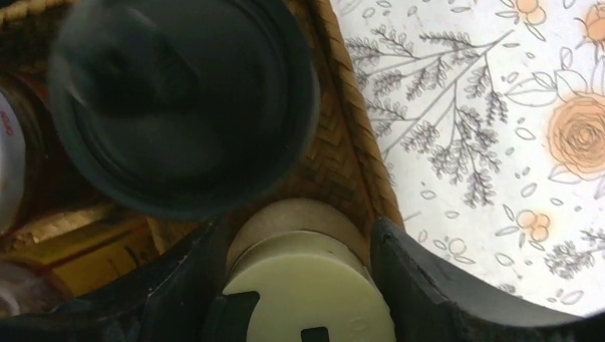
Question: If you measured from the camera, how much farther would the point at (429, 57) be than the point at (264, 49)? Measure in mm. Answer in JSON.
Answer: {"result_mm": 114}

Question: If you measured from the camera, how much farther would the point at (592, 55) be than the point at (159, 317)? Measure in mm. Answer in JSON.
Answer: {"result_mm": 137}

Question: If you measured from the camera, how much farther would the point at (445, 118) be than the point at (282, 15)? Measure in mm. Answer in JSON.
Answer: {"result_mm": 112}

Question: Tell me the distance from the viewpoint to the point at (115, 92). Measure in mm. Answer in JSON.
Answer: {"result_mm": 95}

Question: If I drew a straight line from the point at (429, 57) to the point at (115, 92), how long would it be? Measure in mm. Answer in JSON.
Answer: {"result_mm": 163}

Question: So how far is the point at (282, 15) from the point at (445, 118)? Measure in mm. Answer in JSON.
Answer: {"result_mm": 135}

